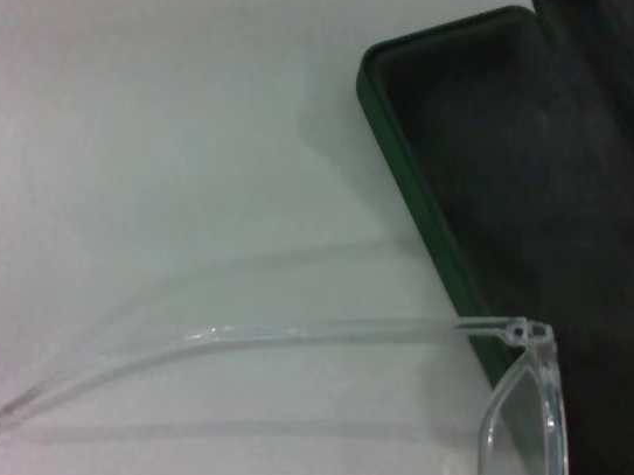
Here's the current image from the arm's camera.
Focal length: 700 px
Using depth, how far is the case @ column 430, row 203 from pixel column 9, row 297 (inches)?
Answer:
5.1
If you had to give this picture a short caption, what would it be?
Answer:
Clear glasses and a green case
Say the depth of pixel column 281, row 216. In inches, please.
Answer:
8.9
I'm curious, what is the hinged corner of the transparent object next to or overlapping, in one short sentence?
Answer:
The hinged corner of the glasses overlaps the edge of the green case.
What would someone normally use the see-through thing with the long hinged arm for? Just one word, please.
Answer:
Seeing
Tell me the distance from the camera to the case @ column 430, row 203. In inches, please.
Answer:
8.8
